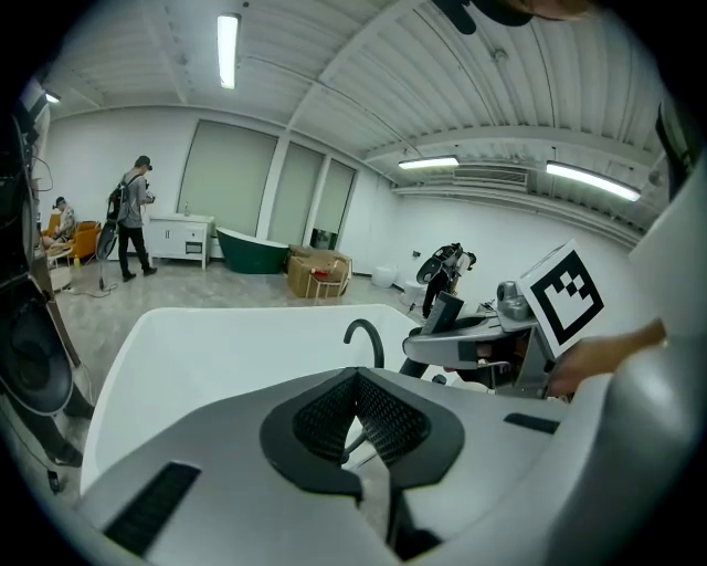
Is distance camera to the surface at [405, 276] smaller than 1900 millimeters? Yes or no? no
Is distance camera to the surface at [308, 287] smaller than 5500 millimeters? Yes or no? yes
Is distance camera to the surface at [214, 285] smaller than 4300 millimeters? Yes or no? yes
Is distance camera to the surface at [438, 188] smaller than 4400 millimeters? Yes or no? yes
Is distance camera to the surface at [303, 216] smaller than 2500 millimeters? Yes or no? no
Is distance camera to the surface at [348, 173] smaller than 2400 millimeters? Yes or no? no
